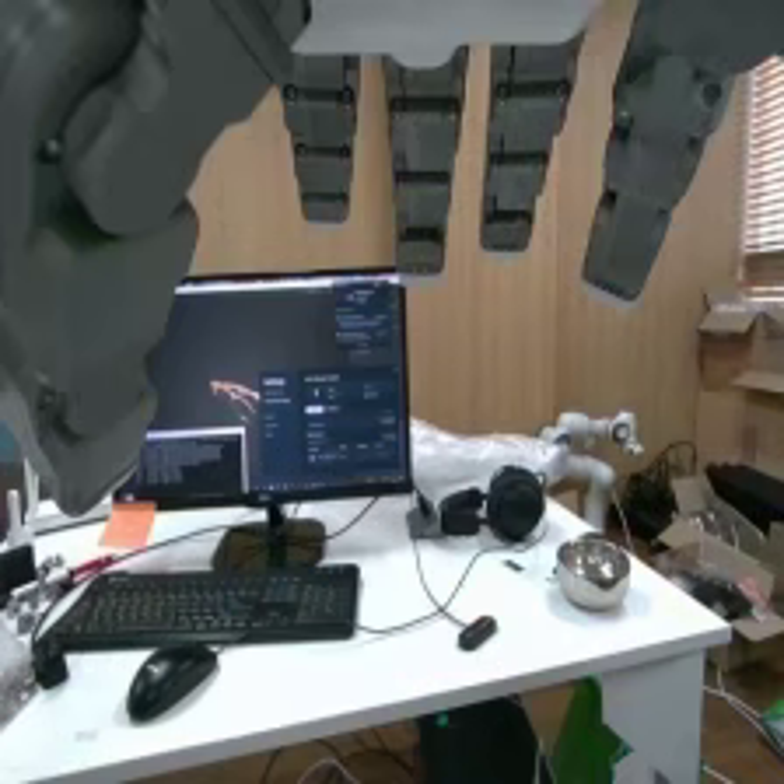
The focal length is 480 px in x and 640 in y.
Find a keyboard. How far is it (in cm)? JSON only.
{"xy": [117, 610], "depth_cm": 73.1}
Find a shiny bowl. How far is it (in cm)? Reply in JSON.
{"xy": [593, 568], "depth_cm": 74.0}
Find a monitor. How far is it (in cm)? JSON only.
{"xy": [292, 386], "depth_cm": 90.5}
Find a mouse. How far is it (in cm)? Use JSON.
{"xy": [166, 677], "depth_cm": 56.9}
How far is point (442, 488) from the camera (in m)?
1.036
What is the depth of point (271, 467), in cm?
89.5
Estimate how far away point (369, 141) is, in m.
2.598
